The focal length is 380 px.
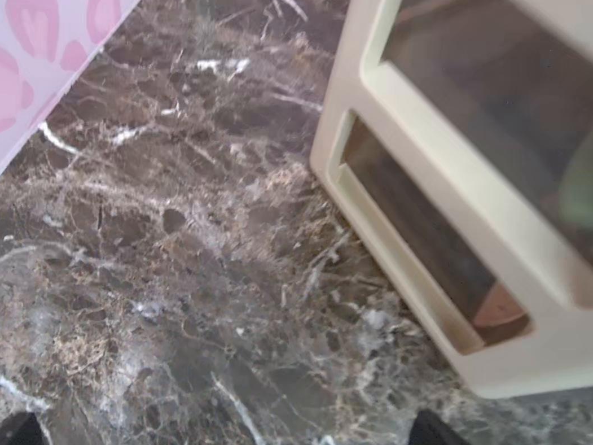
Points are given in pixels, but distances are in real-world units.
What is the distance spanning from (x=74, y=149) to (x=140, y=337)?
0.144m

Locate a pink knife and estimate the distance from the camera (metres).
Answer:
(503, 313), 0.186 metres

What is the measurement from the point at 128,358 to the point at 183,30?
262 mm

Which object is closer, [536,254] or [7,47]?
[536,254]

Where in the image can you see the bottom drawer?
(407, 223)

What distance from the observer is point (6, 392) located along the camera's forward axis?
18.0 centimetres

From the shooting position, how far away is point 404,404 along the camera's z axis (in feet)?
0.698

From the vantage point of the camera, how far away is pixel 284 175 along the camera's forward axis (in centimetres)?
26.6

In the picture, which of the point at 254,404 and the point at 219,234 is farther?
the point at 219,234

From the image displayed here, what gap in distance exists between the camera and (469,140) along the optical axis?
6.63 inches

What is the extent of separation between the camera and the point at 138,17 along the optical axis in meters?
0.324

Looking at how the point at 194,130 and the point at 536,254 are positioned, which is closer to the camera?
the point at 536,254

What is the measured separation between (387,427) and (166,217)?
16.7cm

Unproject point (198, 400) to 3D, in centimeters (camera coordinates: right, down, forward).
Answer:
(-5.3, 8.8, 19.6)

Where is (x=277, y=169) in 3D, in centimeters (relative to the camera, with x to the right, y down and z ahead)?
(-1.6, -3.5, 26.7)

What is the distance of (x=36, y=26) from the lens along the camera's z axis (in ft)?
0.919

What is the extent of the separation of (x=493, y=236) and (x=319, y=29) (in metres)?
0.249

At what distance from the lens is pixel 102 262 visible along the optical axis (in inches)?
8.63

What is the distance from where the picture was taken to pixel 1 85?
264 millimetres
